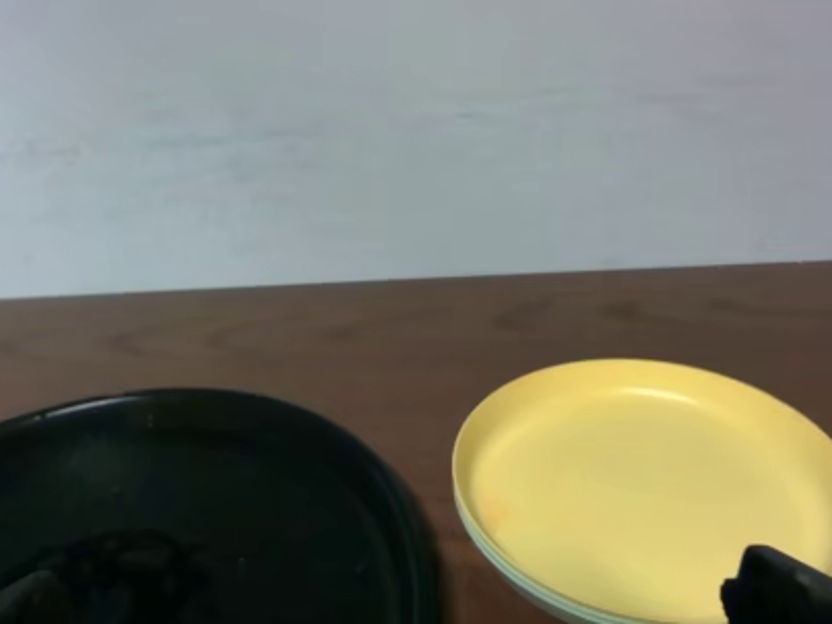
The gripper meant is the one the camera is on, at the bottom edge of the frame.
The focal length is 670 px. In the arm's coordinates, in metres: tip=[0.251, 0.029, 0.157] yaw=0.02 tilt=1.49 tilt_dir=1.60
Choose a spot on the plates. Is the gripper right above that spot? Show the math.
Plates: pixel (657, 486)
Spot straight below the gripper: below the picture
Error right in the picture ≈ 0.125 m
Error up in the picture ≈ 0.206 m
Picture right, in the arm's axes = (cos(yaw), sin(yaw)) = (cos(0.02), sin(0.02)) = (1.000, 0.020)
Picture up, in the arm's axes = (-sin(yaw), cos(yaw)) = (-0.020, 1.000)
Move = error right × picture right + error up × picture up = 0.125 × (1.000, 0.020) + 0.206 × (-0.020, 1.000) = (0.121, 0.208) m
Target = tip + move = (0.251, 0.029) + (0.121, 0.208) = (0.372, 0.237) m
Distance to move = √(0.121² + 0.208²) = 0.241 m
Lined up (within 0.02 m)? 0.241 ≥ 0.02, so no
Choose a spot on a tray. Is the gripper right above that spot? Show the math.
Tray: pixel (143, 519)
Spot straight below the gripper: below the picture
Error right in the picture ≈ -0.150 m
Error up in the picture ≈ 0.215 m
Picture right, in the arm's axes = (cos(yaw), sin(yaw)) = (cos(0.02), sin(0.02)) = (1.000, 0.020)
Picture up, in the arm's axes = (-sin(yaw), cos(yaw)) = (-0.020, 1.000)
Move = error right × picture right + error up × picture up = -0.150 × (1.000, 0.020) + 0.215 × (-0.020, 1.000) = (-0.154, 0.212) m
Target = tip + move = (0.251, 0.029) + (-0.154, 0.212) = (0.097, 0.241) m
Distance to move = √((-0.154)² + 0.212²) = 0.262 m
Lined up (within 0.02 m)? 0.262 ≥ 0.02, so no
